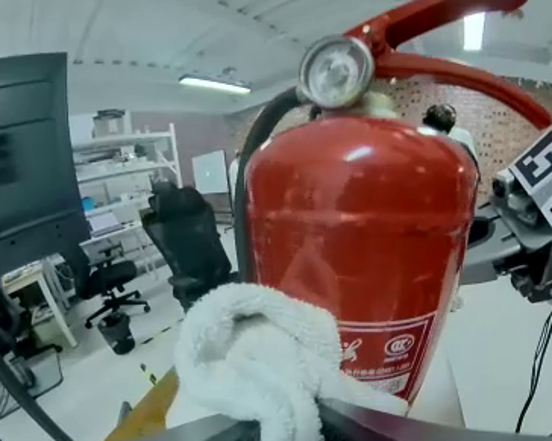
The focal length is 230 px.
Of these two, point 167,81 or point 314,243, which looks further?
point 167,81

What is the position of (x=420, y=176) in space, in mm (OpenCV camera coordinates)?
(51, -18, 75)

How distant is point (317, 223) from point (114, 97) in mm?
3866

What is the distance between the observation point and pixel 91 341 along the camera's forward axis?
1.48 metres

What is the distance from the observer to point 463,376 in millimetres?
306

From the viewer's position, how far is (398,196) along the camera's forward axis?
0.08m

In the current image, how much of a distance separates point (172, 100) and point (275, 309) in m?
4.31

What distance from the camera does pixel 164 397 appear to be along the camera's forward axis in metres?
0.33

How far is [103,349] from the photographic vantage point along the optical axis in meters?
1.40

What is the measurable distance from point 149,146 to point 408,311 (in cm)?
380.4

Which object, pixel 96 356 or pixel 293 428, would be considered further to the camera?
pixel 96 356

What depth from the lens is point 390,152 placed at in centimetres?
7.7

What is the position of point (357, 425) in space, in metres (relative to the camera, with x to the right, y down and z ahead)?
(0.026, 0.065, 0.052)

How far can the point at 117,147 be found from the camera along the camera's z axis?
2.86m

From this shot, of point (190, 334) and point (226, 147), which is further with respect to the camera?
point (226, 147)

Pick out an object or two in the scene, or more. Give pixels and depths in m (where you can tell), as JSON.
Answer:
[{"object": "white-bordered panel", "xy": [398, 352], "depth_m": 0.087}, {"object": "red fire extinguisher", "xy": [358, 249], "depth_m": 0.082}, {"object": "gauge", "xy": [332, 68], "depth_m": 0.105}, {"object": "curved lever handle", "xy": [452, 14]}]

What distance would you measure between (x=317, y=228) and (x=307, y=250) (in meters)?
0.01

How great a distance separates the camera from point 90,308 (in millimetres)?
2005
